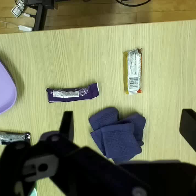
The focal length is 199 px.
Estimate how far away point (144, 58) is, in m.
0.542
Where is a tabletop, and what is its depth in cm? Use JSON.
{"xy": [186, 68], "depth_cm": 55.3}
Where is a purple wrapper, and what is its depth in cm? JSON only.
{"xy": [73, 94], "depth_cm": 53.7}
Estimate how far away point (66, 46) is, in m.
0.526
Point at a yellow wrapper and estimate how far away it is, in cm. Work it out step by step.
Location: (132, 68)
Endpoints: (132, 49), (132, 94)
Span in the image = 94 − 49 = 45 px
Actual span ≈ 12.0 cm
Depth = focal length × actual span / span in the image = 199 × 12.0 / 45 = 53.1 cm
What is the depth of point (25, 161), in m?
0.098
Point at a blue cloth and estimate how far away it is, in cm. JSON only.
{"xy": [122, 137], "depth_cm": 53.5}
